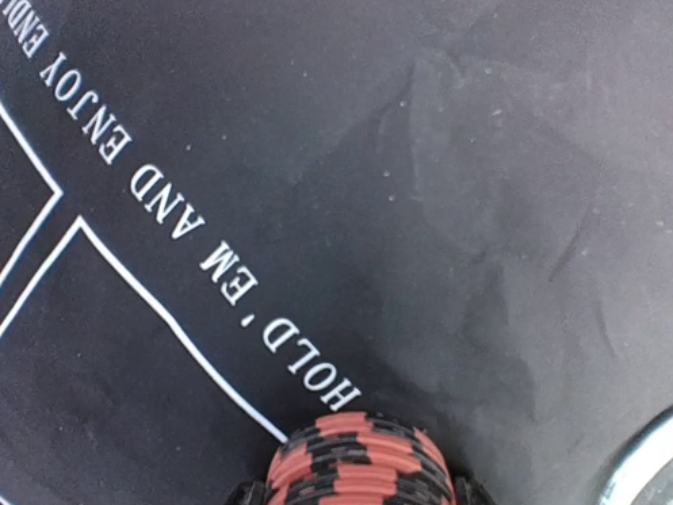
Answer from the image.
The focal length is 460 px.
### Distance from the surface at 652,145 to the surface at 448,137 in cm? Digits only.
4.2

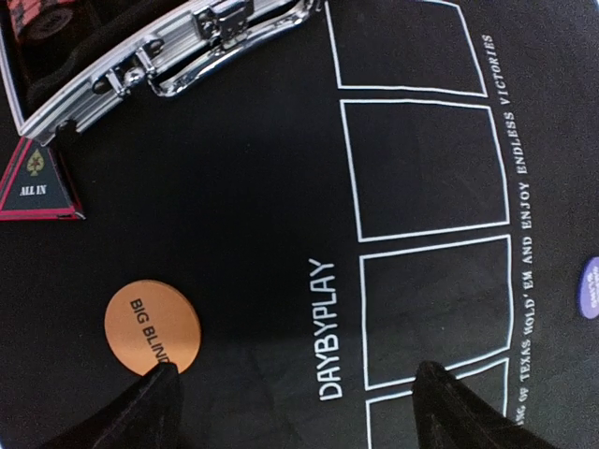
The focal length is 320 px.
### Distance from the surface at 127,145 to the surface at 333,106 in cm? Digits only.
10.3

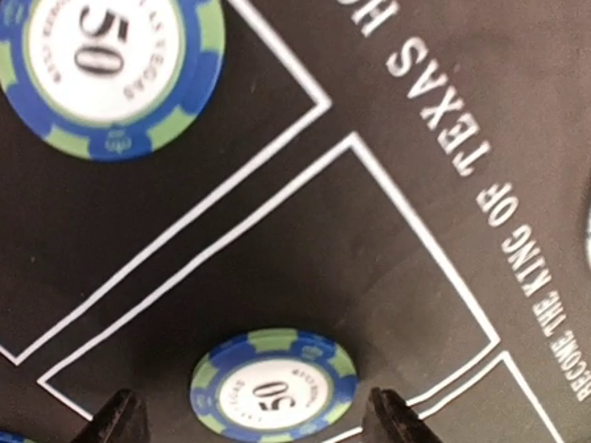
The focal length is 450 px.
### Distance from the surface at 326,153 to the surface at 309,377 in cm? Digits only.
5.2

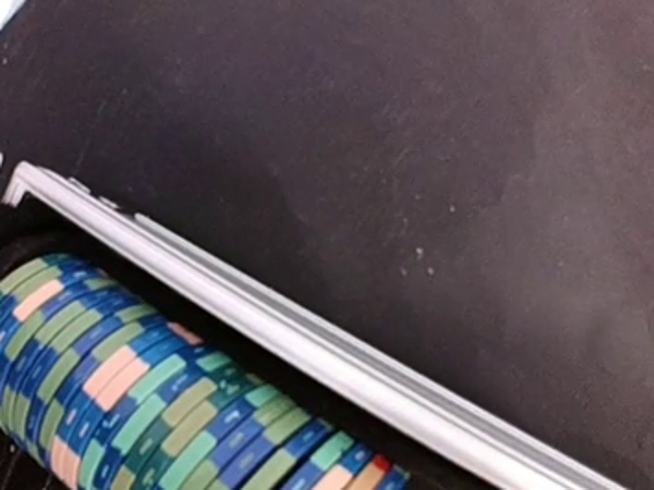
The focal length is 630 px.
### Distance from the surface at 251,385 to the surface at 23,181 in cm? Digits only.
6.2

